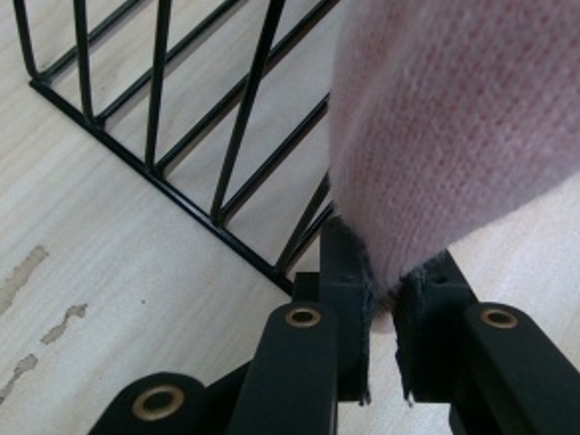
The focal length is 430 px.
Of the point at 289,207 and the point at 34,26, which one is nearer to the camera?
the point at 289,207

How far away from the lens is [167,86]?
19.2cm

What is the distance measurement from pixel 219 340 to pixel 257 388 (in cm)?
11.1

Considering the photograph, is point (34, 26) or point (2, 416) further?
point (34, 26)

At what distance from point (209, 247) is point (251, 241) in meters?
0.016

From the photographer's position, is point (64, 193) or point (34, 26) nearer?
point (64, 193)

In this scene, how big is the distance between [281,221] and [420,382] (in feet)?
0.352

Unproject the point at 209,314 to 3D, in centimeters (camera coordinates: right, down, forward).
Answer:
(-3.0, 3.7, 16.7)

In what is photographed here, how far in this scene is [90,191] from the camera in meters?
0.179

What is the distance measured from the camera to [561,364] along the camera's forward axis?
5.5 cm

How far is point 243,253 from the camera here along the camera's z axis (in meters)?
0.169

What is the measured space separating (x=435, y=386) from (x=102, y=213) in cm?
14.5

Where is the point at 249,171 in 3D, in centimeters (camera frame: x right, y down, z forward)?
(-1.6, -1.9, 18.1)

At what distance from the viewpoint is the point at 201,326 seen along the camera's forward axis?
0.542 feet

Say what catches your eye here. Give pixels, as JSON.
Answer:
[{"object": "cloth", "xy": [511, 112]}]

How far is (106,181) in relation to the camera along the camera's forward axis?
0.592ft

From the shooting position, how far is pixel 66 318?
0.166 meters

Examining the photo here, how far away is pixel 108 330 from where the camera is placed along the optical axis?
165 millimetres
